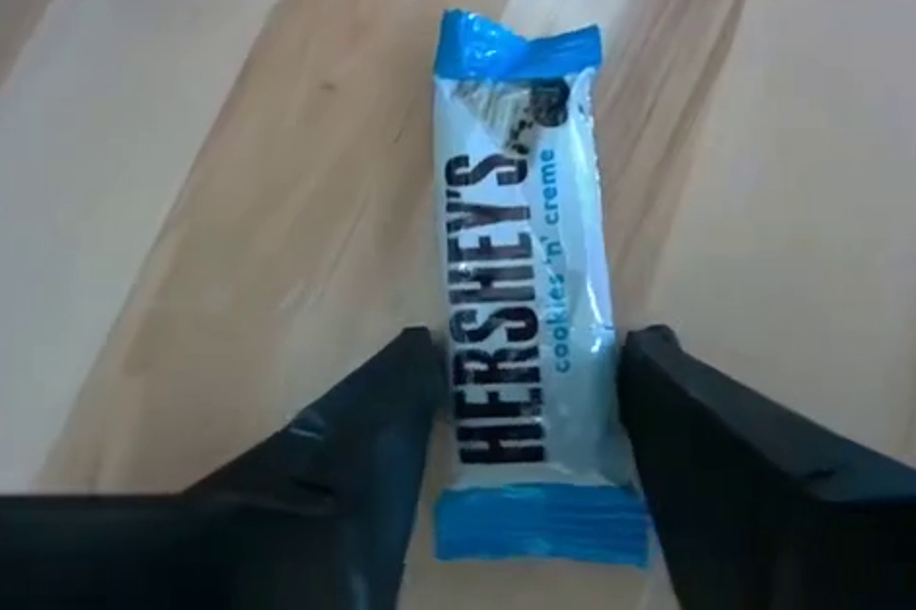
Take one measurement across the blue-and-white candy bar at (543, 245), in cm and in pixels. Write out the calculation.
Real size ~ 7.5 cm
Opposite edges: (543, 37), (543, 558)
Size in pixels = 558 - 37 = 521 px
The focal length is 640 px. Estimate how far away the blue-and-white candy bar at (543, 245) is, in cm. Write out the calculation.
Depth = focal length * real size / size in pixels = 640 * 7.5 / 521 = 9.2 cm
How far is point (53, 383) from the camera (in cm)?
9.9
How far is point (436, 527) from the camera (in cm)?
8.7
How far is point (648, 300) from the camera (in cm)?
9.8
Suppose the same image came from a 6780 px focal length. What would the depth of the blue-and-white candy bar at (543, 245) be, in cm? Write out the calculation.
Depth = focal length * real size / size in pixels = 6780 * 7.5 / 521 = 97.6 cm
